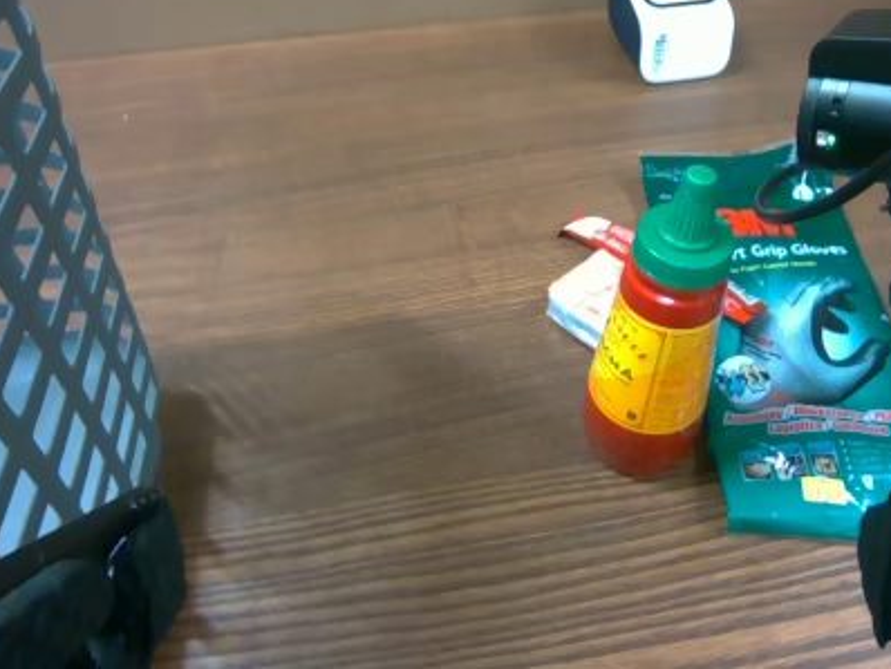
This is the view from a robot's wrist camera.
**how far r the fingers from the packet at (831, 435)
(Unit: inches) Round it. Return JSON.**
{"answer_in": 13}

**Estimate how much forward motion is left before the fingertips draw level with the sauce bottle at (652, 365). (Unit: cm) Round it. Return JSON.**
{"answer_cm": 20}

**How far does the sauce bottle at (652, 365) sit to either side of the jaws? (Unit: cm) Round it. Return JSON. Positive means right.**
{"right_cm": 5}

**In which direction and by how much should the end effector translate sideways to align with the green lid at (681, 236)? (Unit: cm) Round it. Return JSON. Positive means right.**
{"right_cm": 6}

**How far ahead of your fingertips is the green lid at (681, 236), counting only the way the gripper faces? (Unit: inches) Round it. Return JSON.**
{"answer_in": 8}

